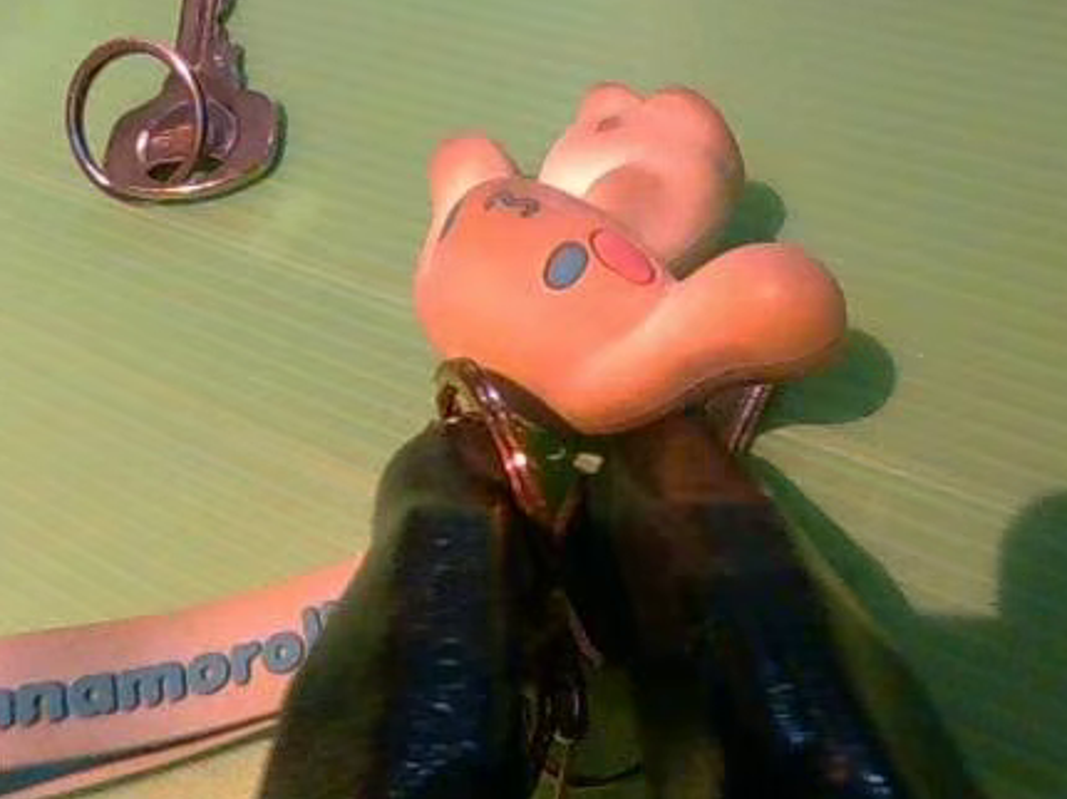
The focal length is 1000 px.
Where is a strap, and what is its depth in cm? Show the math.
Location: (31, 715)
Endpoints: (110, 622), (143, 770)
Size in pixels = √((143 - 110)² + (770 - 622)²) = 152 px
Physical size ≈ 1.6 cm
Depth = focal length × physical size / size in pixels = 1000 × 1.6 / 152 = 10.5 cm
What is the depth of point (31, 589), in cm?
12.4
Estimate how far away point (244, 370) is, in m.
0.128
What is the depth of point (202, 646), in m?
0.110
